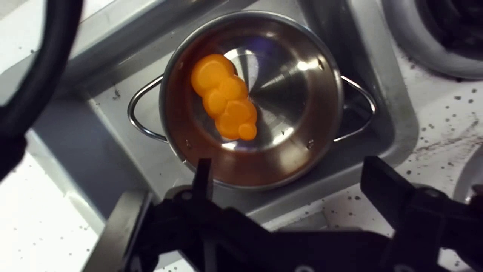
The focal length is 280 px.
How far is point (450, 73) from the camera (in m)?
0.177
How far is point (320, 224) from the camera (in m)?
0.223
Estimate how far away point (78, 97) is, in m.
0.248
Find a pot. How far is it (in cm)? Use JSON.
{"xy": [263, 170], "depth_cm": 21.0}
